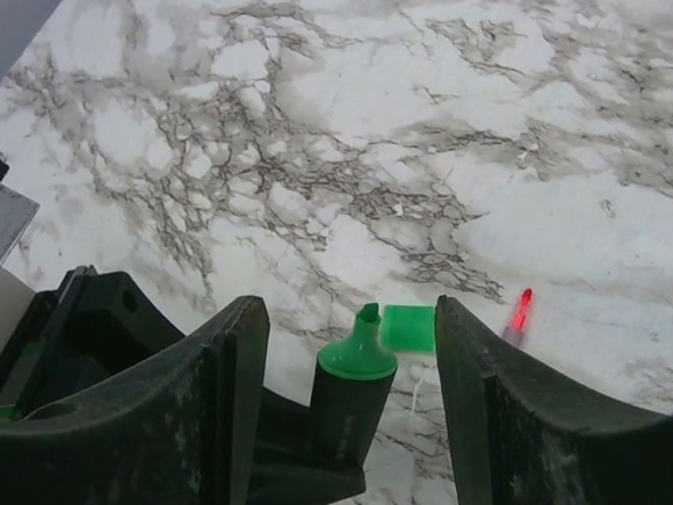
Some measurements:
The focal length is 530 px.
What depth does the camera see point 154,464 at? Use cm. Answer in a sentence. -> From where the picture was taken, point 154,464 is about 7.5 centimeters away.
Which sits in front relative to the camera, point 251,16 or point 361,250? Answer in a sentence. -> For point 251,16 versus point 361,250, closer to the camera is point 361,250.
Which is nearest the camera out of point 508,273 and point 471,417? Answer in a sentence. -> In this photo, of point 508,273 and point 471,417, the one closer to the camera is point 471,417.
